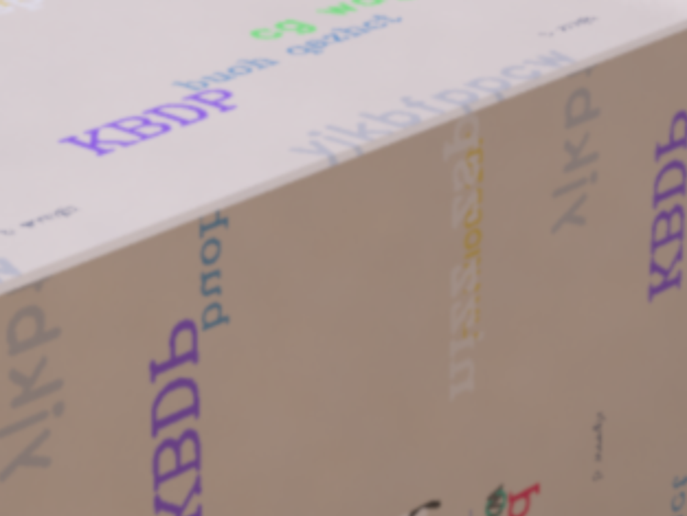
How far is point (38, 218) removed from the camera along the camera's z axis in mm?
265

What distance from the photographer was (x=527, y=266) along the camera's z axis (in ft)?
1.030

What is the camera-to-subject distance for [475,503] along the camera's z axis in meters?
0.319

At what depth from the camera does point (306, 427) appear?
290 mm

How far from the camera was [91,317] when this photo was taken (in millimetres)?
259

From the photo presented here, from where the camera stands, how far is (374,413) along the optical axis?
0.299m
